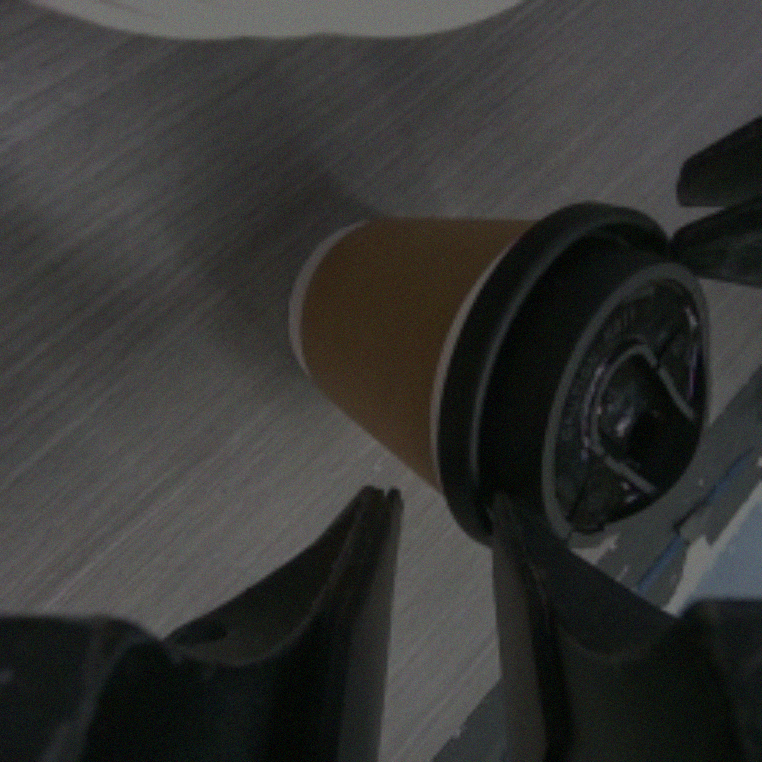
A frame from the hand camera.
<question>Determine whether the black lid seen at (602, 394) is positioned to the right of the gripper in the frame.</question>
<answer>yep</answer>
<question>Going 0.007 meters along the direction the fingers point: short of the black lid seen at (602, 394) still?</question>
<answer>yep</answer>
